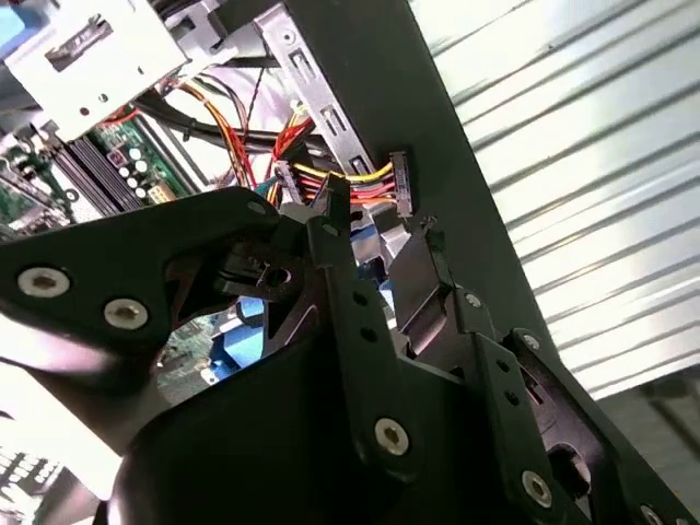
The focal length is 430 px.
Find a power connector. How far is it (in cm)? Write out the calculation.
Location: (397, 181)
Endpoints: (398, 151), (406, 220)
Span in the image = √((406 − 398)² + (220 − 151)²) = 69 px
Physical span ≈ 2.5 cm
Depth = focal length × physical span / span in the image = 430 × 2.5 / 69 = 15.6 cm
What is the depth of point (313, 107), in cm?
16.5
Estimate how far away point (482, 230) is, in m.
0.18
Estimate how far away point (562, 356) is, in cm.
44.9
